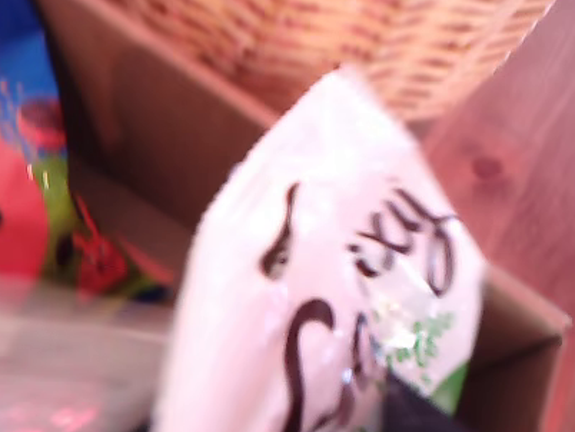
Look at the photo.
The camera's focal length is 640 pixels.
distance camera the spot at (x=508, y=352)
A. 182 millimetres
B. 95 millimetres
A
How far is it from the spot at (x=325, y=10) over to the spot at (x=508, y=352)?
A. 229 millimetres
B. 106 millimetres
B
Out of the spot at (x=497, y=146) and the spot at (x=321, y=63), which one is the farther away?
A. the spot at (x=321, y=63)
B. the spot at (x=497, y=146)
B
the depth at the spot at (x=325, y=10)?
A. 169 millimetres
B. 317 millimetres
A
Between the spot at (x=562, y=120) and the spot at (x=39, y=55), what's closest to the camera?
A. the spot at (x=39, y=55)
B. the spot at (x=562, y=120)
A
